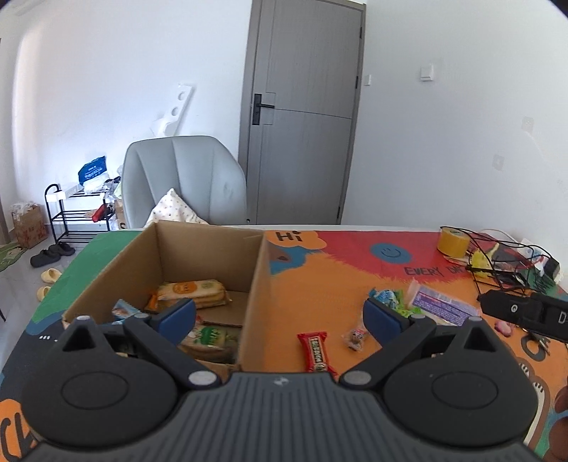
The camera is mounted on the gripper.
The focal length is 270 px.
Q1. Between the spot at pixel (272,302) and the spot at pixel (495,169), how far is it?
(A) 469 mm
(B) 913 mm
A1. B

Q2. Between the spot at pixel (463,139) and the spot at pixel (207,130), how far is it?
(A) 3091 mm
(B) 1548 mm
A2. B

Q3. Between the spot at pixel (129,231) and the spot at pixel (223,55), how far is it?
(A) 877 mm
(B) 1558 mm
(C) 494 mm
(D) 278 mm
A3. B

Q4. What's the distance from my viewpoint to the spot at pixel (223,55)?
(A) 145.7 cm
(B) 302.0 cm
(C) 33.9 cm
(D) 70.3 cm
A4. A

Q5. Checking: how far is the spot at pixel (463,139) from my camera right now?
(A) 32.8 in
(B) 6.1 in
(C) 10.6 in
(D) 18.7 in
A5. A

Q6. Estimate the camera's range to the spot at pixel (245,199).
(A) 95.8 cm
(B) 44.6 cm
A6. A

